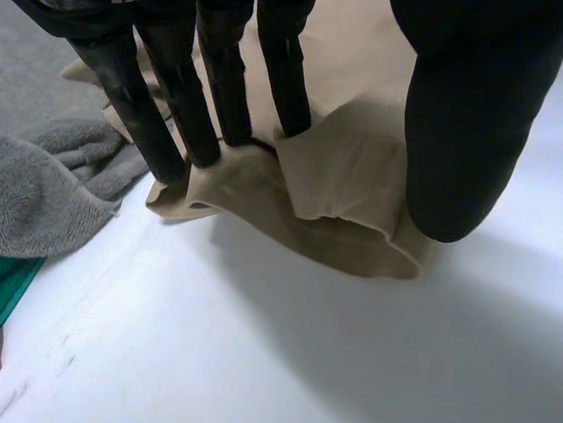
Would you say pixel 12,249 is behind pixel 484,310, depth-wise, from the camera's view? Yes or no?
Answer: yes
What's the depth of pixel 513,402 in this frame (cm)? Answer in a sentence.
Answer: The distance between the lens and pixel 513,402 is 13.2 cm.
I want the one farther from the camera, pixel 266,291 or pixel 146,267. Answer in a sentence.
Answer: As for pixel 266,291 and pixel 146,267, the farther away is pixel 146,267.
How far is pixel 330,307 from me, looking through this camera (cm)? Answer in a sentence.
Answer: In this image, the depth of pixel 330,307 is roughly 18.0 cm.
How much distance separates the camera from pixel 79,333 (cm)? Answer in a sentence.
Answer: From the look of it, pixel 79,333 is 23.1 cm from the camera.
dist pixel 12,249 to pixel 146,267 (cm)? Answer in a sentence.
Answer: Taking depth into account, pixel 12,249 and pixel 146,267 are 12.7 cm apart.
